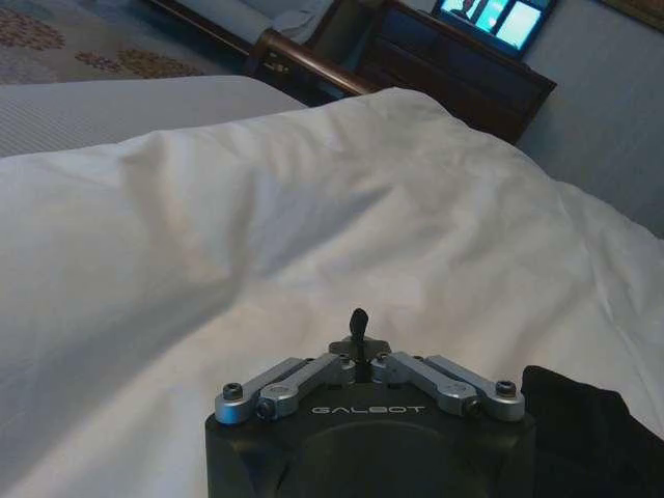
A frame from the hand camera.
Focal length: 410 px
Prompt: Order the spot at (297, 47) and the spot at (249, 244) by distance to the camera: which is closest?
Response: The spot at (249, 244).

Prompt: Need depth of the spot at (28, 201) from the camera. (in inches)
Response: 7.3 in.

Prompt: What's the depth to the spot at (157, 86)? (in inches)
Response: 35.7 in.

